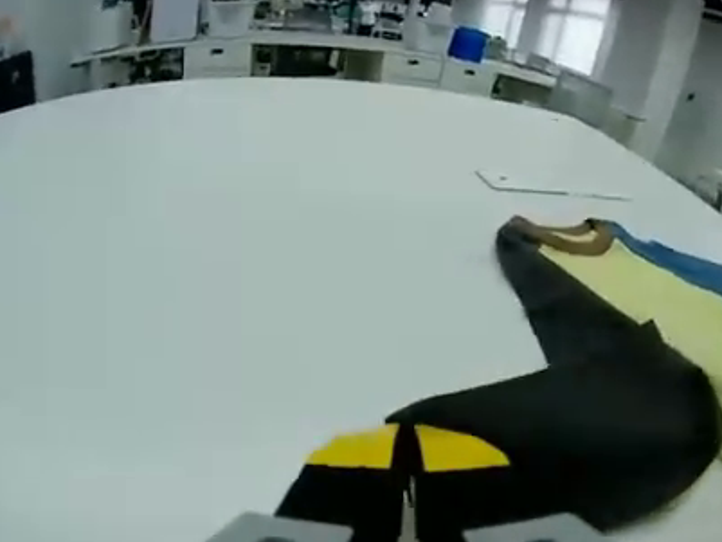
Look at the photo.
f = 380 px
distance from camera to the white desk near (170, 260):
26.6 centimeters
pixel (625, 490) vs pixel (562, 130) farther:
pixel (562, 130)
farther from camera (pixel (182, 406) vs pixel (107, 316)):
pixel (107, 316)
